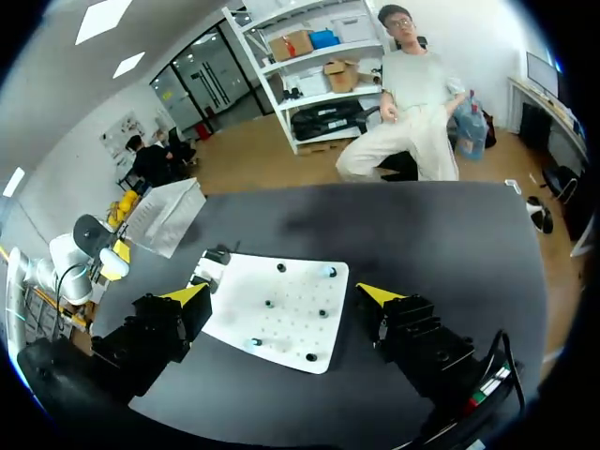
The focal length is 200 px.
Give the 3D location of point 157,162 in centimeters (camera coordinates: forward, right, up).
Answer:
(213.3, -174.8, 74.2)

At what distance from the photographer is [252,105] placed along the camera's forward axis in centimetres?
351.9

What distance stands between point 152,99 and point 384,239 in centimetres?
551.9

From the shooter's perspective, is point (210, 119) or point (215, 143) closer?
point (215, 143)

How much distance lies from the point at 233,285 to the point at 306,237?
0.15 m

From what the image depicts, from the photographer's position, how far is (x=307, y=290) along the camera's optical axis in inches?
10.55

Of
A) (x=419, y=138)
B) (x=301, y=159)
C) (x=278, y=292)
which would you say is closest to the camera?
(x=278, y=292)

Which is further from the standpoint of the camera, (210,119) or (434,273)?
(210,119)

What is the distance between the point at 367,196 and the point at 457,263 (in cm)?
20.2

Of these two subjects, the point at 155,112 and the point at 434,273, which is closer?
the point at 434,273

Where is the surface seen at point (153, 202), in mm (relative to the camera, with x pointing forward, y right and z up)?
(660, -544, 66)

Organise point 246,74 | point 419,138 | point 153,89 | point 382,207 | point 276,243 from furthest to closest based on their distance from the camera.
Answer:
point 153,89
point 246,74
point 419,138
point 276,243
point 382,207

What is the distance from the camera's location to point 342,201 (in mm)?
364

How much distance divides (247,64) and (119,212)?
11.250ft

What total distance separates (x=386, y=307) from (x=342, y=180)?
156.3 centimetres

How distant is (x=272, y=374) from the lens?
20.3 centimetres

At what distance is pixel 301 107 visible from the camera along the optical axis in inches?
76.85

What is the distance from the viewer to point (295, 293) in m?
0.27

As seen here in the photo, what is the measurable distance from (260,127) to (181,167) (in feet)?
5.09

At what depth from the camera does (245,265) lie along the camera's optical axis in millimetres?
340

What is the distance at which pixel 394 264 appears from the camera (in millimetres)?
246

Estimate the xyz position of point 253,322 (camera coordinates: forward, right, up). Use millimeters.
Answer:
(261, -52, -152)

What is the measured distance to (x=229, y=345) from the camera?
0.25 m
